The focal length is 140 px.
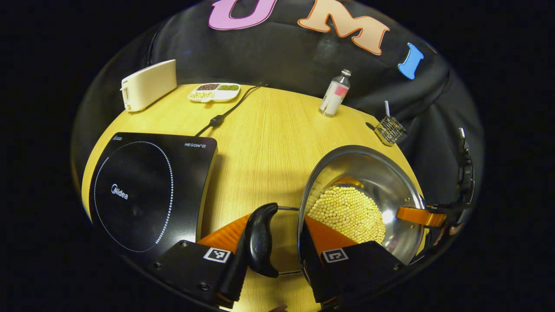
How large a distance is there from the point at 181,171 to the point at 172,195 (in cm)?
3.5

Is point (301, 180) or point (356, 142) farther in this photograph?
point (356, 142)

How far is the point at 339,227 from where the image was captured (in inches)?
6.41

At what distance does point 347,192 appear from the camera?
8.08 inches

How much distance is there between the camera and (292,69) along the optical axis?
0.409 metres

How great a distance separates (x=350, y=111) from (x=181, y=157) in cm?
60.0

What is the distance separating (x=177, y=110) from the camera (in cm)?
29.0

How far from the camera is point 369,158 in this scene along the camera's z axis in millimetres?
182

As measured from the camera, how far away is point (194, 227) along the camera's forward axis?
104 mm

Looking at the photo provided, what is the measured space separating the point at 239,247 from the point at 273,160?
0.182m

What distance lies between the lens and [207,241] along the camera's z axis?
79 millimetres

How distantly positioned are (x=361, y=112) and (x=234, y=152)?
23.89 inches

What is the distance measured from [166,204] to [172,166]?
0.055m

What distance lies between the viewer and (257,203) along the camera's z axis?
0.187m

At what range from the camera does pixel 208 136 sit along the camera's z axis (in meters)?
0.250

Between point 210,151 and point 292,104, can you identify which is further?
point 292,104

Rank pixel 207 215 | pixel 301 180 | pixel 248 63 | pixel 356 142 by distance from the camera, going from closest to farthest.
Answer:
pixel 207 215 → pixel 301 180 → pixel 356 142 → pixel 248 63

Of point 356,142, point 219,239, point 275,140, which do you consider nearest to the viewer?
point 219,239

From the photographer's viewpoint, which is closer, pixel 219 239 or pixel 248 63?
pixel 219 239

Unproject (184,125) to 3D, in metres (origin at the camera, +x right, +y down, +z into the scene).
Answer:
(-0.212, -0.089, 0.258)

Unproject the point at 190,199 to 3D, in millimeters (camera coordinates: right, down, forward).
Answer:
(-93, 47, 122)

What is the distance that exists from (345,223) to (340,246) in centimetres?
11.6

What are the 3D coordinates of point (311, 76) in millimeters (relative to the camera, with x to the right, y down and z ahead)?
(132, -359, 430)
